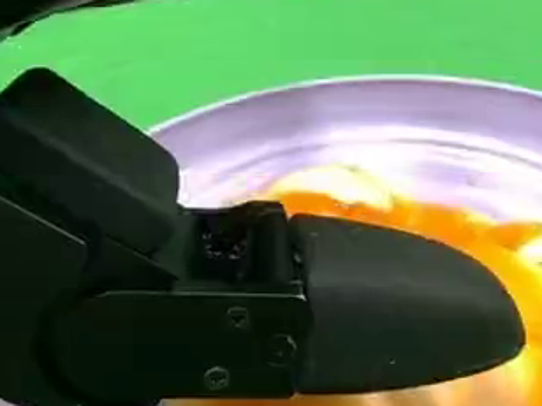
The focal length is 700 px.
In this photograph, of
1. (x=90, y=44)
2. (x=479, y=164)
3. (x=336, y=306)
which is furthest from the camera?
(x=90, y=44)

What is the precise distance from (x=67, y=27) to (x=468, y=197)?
1.049 ft

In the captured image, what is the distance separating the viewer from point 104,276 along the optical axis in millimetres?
90

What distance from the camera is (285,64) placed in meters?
0.358

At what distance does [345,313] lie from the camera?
0.313 feet

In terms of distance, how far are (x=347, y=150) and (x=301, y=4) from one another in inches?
9.32

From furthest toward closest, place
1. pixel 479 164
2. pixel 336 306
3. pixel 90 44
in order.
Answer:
pixel 90 44
pixel 479 164
pixel 336 306

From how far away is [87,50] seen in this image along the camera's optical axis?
40.4cm

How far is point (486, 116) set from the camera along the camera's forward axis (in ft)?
0.753

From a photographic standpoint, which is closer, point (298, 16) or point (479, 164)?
point (479, 164)

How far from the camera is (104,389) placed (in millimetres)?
94

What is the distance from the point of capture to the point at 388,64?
34.5cm

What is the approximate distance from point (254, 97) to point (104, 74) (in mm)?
151

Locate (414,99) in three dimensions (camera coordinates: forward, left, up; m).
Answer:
(0.241, -0.051, 0.037)

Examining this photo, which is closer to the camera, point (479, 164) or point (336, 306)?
point (336, 306)

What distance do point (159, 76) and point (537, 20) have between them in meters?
0.214

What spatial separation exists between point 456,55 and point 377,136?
0.129 meters

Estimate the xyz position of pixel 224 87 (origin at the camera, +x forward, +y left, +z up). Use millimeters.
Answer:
(339, 23, 57)

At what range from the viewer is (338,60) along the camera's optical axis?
0.354 metres

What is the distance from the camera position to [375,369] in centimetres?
10.0

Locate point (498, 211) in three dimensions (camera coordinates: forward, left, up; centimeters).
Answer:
(20.8, -6.9, -0.3)
